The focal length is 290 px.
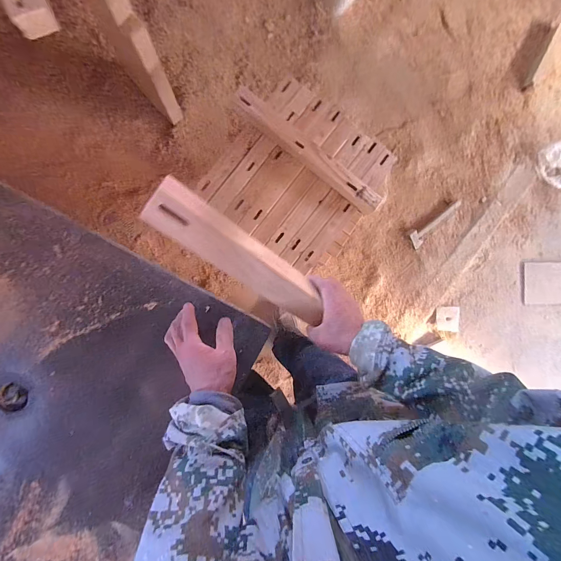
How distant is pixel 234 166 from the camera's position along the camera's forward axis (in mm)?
847

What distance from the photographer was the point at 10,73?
1.173 m

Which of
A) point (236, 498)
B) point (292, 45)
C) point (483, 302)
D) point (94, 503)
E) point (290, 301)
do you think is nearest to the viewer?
point (236, 498)

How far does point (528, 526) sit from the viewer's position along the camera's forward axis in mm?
183

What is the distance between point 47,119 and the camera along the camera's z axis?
1.259 m

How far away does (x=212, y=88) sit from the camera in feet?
4.226

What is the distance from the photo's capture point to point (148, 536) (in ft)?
1.085

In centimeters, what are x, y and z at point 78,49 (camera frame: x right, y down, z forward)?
(-78.7, -89.8, 113.3)

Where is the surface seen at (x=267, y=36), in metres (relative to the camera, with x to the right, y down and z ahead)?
(-0.060, -1.115, 1.330)

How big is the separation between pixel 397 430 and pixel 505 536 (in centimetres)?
11.2

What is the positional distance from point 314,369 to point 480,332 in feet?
3.894

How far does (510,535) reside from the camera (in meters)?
0.188

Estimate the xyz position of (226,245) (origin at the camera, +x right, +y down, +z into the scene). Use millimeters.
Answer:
(-75, -48, 403)

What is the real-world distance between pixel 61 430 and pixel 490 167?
6.317ft

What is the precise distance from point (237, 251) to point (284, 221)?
0.486 m

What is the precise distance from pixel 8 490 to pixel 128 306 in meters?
0.391

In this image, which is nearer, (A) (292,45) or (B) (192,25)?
(B) (192,25)

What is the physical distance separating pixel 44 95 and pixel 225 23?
0.820 meters

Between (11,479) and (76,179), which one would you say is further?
(76,179)

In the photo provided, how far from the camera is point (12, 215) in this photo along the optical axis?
500mm

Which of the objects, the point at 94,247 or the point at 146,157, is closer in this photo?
the point at 94,247

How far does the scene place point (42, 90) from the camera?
1211 millimetres

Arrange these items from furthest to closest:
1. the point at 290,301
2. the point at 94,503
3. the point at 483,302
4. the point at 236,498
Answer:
the point at 483,302 > the point at 94,503 > the point at 290,301 > the point at 236,498
